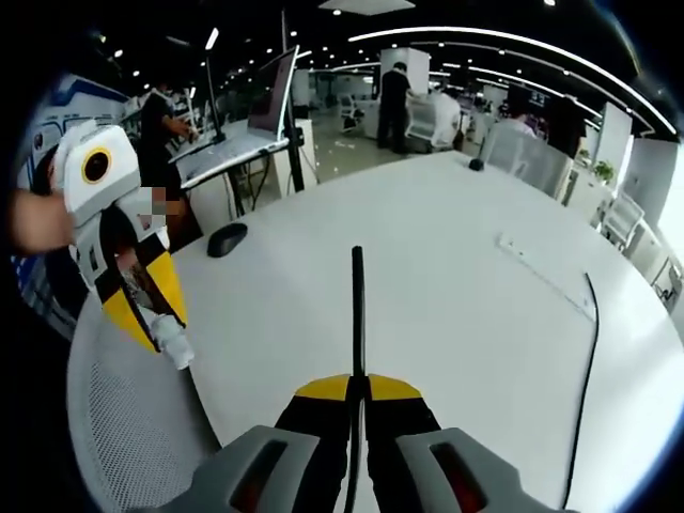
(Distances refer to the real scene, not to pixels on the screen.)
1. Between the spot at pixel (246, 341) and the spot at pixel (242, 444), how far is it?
10.1 in.
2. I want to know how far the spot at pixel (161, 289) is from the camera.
4.1 in.
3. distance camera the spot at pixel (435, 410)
8.0 in.
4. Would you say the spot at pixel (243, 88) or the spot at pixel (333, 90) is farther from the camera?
The spot at pixel (333, 90).
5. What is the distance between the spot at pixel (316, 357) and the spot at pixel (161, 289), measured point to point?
7.8 in.
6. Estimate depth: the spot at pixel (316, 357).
10.2 in.
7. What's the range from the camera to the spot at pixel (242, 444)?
1.8 in.
